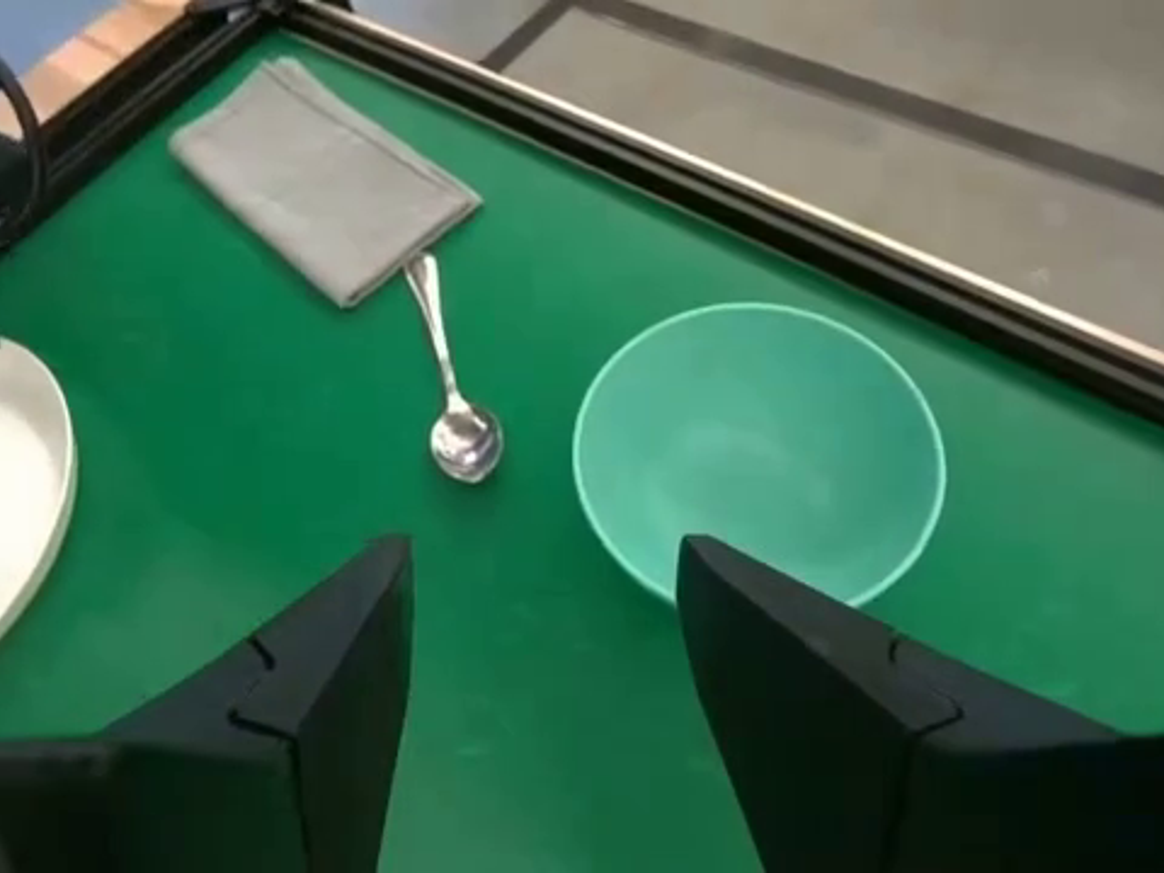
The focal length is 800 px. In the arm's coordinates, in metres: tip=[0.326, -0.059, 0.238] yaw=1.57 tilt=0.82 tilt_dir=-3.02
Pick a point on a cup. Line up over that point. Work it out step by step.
Cup: pixel (760, 481)
Going straight down, the gripper lands at: (594, 740)
Gap right in the picture ≈ 0.085 m
Gap up in the picture ≈ 0.113 m
Picture right, in the arm's axes = (cos(yaw), sin(yaw)) = (cos(1.57), sin(1.57)) = (0.001, 1.000)
Picture up, in the arm's axes = (-sin(yaw), cos(yaw)) = (-1.000, 0.001)
Move = gap right × picture right + gap up × picture up = 0.085 × (0.001, 1.000) + 0.113 × (-1.000, 0.001) = (-0.113, 0.085) m
New position = tip + move = (0.326, -0.059) + (-0.113, 0.085) = (0.213, 0.026) m
Distance to move = √((-0.113)² + 0.085²) = 0.141 m
Lined up before the move (within 0.02 m)? 0.141 ≥ 0.02, so no
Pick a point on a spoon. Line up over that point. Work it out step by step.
Spoon: pixel (452, 391)
Going straight down, the gripper lands at: (594, 740)
Gap right in the picture ≈ -0.068 m
Gap up in the picture ≈ 0.180 m
Picture right, in the arm's axes = (cos(yaw), sin(yaw)) = (cos(1.57), sin(1.57)) = (0.001, 1.000)
Picture up, in the arm's axes = (-sin(yaw), cos(yaw)) = (-1.000, 0.001)
Move = gap right × picture right + gap up × picture up = -0.068 × (0.001, 1.000) + 0.180 × (-1.000, 0.001) = (-0.180, -0.068) m
New position = tip + move = (0.326, -0.059) + (-0.180, -0.068) = (0.146, -0.127) m
Distance to move = √((-0.180)² + (-0.068)²) = 0.192 m
Lined up before the move (within 0.02 m)? 0.192 ≥ 0.02, so no
